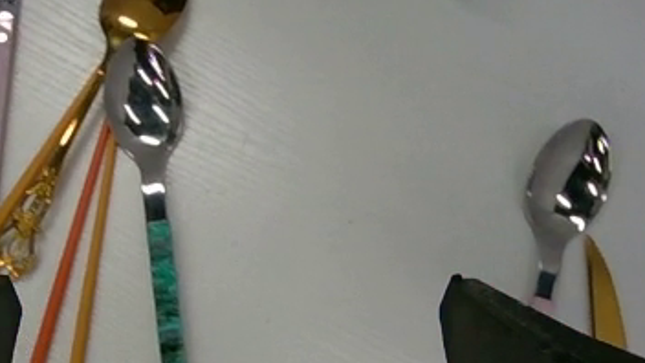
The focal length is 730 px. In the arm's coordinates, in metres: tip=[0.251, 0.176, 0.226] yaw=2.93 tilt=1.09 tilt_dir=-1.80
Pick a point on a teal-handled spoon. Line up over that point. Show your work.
Teal-handled spoon: at (158, 237)
Where the gripper would land: (222, 335)
Offset right in the picture ≈ -0.033 m
Offset up in the picture ≈ 0.049 m
Picture right, in the arm's axes = (cos(yaw), sin(yaw)) = (cos(2.93), sin(2.93)) = (-0.978, 0.210)
Picture up, in the arm's axes = (-sin(yaw), cos(yaw)) = (-0.210, -0.978)
Move = offset right · picture right + offset up · picture up = -0.033 · (-0.978, 0.210) + 0.049 · (-0.210, -0.978) = (0.022, -0.055) m
New position = tip + move = (0.251, 0.176) + (0.022, -0.055) = (0.273, 0.121) m
Distance to move = √(0.022² + (-0.055)²) = 0.059 m
Lined up to begin with (within 0.02 m)? 0.059 ≥ 0.02, so no
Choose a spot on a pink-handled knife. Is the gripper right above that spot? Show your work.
Pink-handled knife: at (0, 30)
Where the gripper would land: (222, 335)
Offset right in the picture ≈ -0.124 m
Offset up in the picture ≈ 0.168 m
Picture right, in the arm's axes = (cos(yaw), sin(yaw)) = (cos(2.93), sin(2.93)) = (-0.978, 0.210)
Picture up, in the arm's axes = (-sin(yaw), cos(yaw)) = (-0.210, -0.978)
Move = offset right · picture right + offset up · picture up = -0.124 · (-0.978, 0.210) + 0.168 · (-0.210, -0.978) = (0.086, -0.190) m
New position = tip + move = (0.251, 0.176) + (0.086, -0.190) = (0.337, -0.014) m
Distance to move = √(0.086² + (-0.190)²) = 0.209 m
Lined up (within 0.02 m)? 0.209 ≥ 0.02, so no
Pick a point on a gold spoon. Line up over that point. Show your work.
Gold spoon: at (125, 11)
Where the gripper would land: (222, 335)
Offset right in the picture ≈ -0.052 m
Offset up in the picture ≈ 0.172 m
Picture right, in the arm's axes = (cos(yaw), sin(yaw)) = (cos(2.93), sin(2.93)) = (-0.978, 0.210)
Picture up, in the arm's axes = (-sin(yaw), cos(yaw)) = (-0.210, -0.978)
Move = offset right · picture right + offset up · picture up = -0.052 · (-0.978, 0.210) + 0.172 · (-0.210, -0.978) = (0.015, -0.179) m
New position = tip + move = (0.251, 0.176) + (0.015, -0.179) = (0.266, -0.003) m
Distance to move = √(0.015² + (-0.179)²) = 0.180 m
Lined up to begin with (within 0.02 m)? 0.180 ≥ 0.02, so no
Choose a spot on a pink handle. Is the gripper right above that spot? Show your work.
Pink handle: at (559, 195)
Where the gripper would land: (222, 335)
Offset right in the picture ≈ 0.173 m
Offset up in the picture ≈ 0.068 m
Picture right, in the arm's axes = (cos(yaw), sin(yaw)) = (cos(2.93), sin(2.93)) = (-0.978, 0.210)
Picture up, in the arm's axes = (-sin(yaw), cos(yaw)) = (-0.210, -0.978)
Move = offset right · picture right + offset up · picture up = 0.173 · (-0.978, 0.210) + 0.068 · (-0.210, -0.978) = (-0.183, -0.030) m
New position = tip + move = (0.251, 0.176) + (-0.183, -0.030) = (0.068, 0.146) m
Distance to move = √((-0.183)² + (-0.030)²) = 0.185 m
Lined up (within 0.02 m)? 0.185 ≥ 0.02, so no
